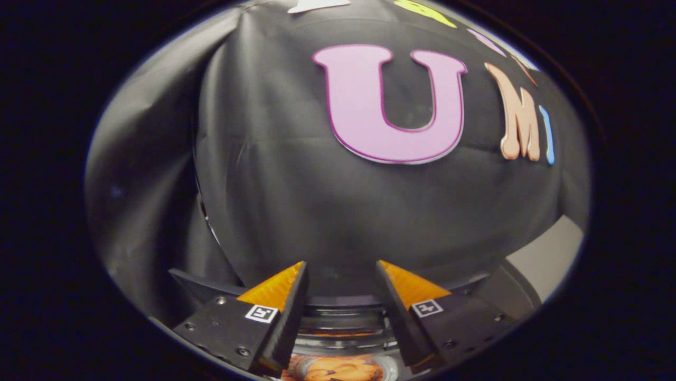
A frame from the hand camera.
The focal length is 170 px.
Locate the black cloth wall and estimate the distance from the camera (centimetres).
296,175, 28.4 cm

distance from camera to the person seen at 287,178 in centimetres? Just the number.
Can't see any person.

